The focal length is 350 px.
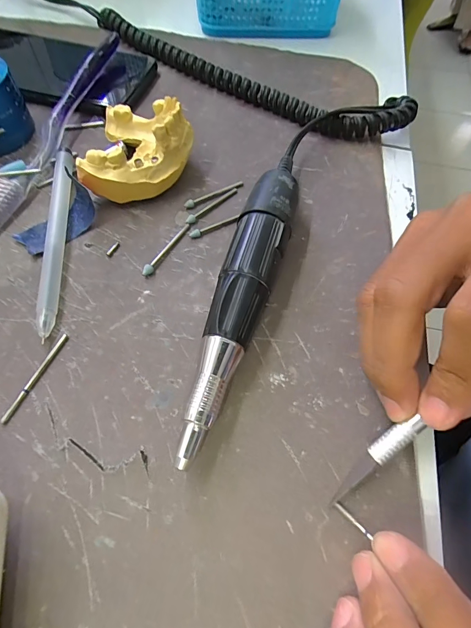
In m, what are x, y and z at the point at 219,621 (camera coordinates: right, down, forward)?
(-0.006, 0.104, 0.120)

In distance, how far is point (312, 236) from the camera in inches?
8.11

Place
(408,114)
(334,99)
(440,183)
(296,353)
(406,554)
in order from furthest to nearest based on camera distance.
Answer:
(440,183)
(334,99)
(408,114)
(296,353)
(406,554)

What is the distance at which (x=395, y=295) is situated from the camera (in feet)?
0.42

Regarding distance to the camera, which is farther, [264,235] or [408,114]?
[408,114]

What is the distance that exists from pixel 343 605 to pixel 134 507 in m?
0.08

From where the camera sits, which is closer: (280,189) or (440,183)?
(280,189)

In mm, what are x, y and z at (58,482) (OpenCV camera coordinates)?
(-69, 66, 138)

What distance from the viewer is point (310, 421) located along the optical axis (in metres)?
0.15

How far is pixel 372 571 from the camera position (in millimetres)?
117

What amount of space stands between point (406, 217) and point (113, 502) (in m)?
0.22

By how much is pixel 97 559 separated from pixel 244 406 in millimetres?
77

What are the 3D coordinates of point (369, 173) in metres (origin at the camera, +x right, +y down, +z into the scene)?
(0.090, -0.095, 0.237)

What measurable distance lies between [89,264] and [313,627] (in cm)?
18.3

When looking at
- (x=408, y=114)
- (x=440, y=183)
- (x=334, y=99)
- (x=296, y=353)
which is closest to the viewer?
(x=296, y=353)

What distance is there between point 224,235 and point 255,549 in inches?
5.95

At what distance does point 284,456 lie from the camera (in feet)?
0.48

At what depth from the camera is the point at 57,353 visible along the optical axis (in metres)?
0.16

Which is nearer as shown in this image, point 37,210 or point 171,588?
point 171,588

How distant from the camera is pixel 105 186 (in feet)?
0.64

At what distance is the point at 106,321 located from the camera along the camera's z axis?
0.568 feet

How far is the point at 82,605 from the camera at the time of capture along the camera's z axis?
121 millimetres
